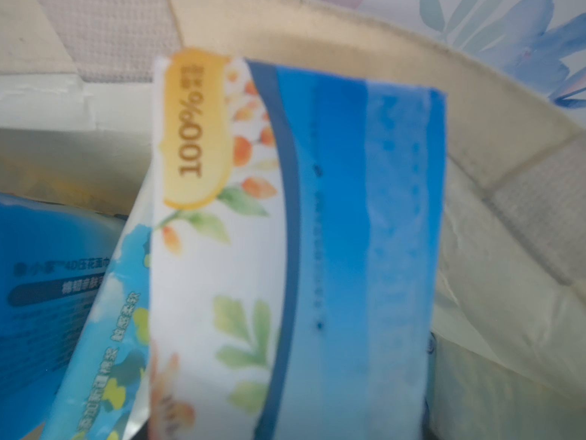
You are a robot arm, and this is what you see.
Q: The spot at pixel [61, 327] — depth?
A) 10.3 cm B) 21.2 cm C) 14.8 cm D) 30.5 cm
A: A
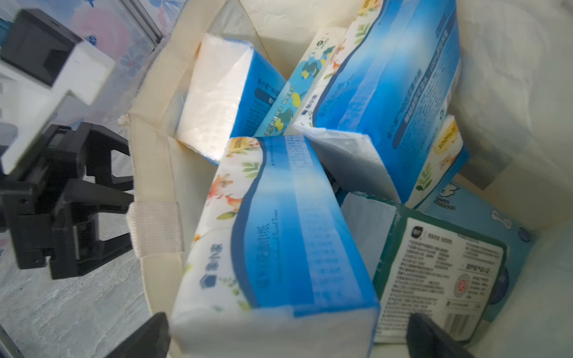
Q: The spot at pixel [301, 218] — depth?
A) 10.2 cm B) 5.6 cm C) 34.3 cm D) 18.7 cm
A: A
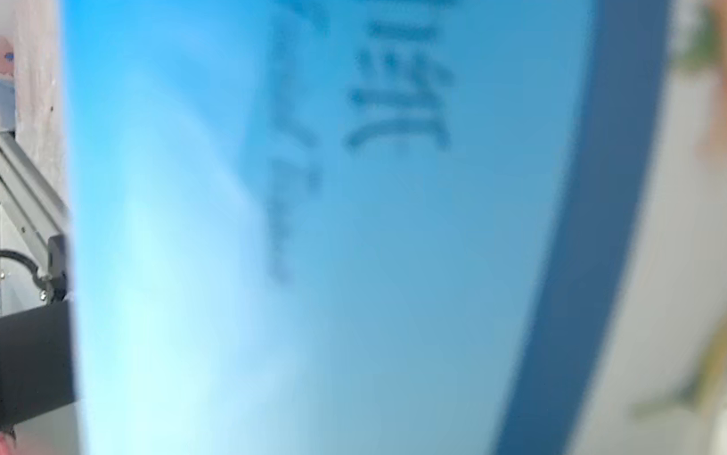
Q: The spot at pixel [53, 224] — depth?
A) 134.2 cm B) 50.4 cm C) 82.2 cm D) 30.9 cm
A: B
